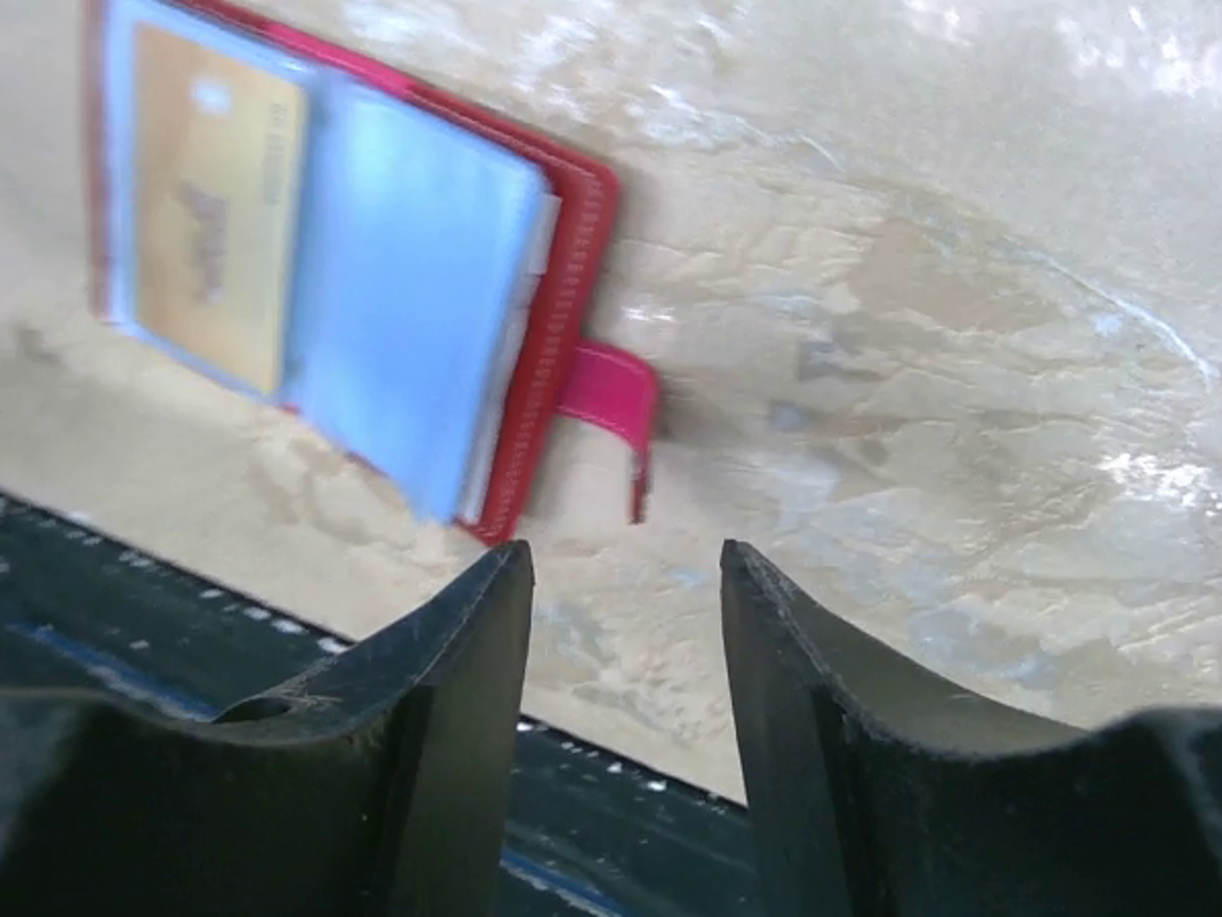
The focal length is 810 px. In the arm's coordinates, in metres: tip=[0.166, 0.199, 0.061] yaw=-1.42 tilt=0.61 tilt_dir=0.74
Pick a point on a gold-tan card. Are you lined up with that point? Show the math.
Gold-tan card: at (218, 122)
Where the gripper would land if it went straight down: (708, 455)
Offset right in the image: about -0.125 m
Offset up in the image: about 0.077 m
Image right, in the arm's axes = (cos(yaw), sin(yaw)) = (cos(-1.42), sin(-1.42)) = (0.150, -0.989)
Image up, in the arm's axes = (-sin(yaw), cos(yaw)) = (0.989, 0.150)
Move = offset right * image right + offset up * image up = -0.125 * (0.150, -0.989) + 0.077 * (0.989, 0.150) = (0.057, 0.135) m
New position = tip + move = (0.166, 0.199) + (0.057, 0.135) = (0.223, 0.334) m
Distance to move = sqrt(0.057^2 + 0.135^2) = 0.147 m
Lined up (within 0.02 m)? 0.147 >= 0.02, so no
